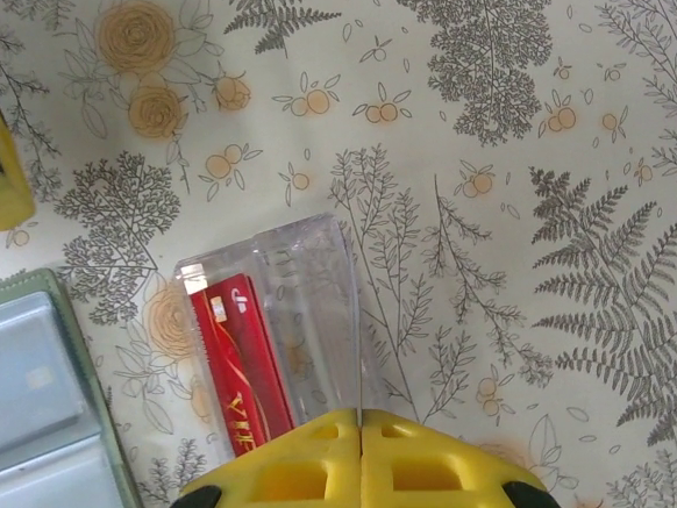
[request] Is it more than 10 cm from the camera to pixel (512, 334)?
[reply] yes
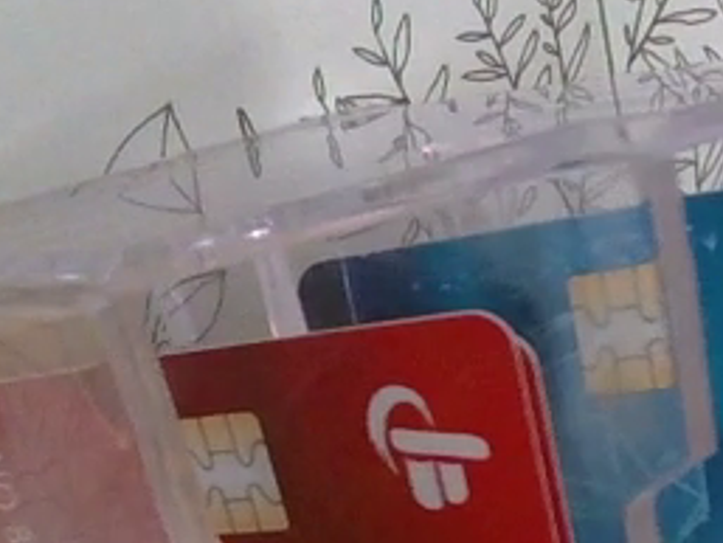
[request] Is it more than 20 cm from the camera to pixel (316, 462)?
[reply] no
